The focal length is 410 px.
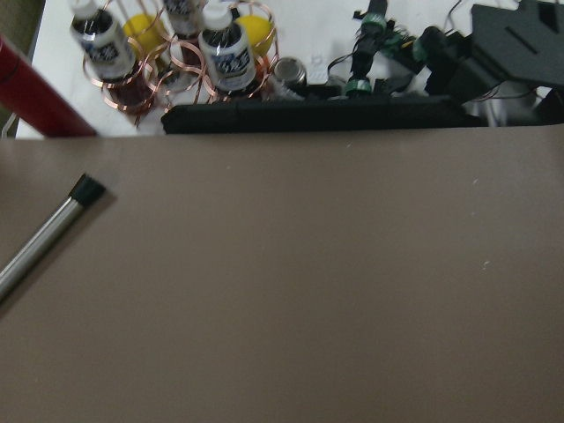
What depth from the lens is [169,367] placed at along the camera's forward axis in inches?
18.27

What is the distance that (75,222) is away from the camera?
52.9cm

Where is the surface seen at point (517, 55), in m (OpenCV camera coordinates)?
(0.312, -0.211, 0.541)

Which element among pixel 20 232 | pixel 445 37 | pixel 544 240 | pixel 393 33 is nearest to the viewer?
pixel 544 240

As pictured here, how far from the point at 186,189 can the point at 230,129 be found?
0.334 feet

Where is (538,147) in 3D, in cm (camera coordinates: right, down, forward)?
(33.1, -8.6, 52.7)

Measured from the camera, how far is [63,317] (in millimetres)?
489

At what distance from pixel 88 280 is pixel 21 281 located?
0.086m

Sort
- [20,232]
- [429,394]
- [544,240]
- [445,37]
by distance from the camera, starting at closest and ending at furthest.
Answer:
[429,394]
[544,240]
[20,232]
[445,37]

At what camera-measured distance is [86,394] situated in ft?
1.505

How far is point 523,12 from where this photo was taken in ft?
1.878

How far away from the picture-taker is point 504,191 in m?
0.511

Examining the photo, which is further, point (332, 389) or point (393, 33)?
point (393, 33)

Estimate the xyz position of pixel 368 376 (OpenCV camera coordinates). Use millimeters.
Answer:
(95, 179, 450)

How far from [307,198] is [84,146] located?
31.8cm

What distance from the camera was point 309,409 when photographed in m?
0.442

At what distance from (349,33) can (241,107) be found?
0.283 meters

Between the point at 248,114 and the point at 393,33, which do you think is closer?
the point at 248,114

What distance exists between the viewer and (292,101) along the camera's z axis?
53.7cm

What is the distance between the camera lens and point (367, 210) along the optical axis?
0.515 metres

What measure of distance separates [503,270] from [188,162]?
418mm

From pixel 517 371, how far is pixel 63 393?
0.503 metres

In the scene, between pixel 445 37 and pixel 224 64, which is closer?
pixel 224 64
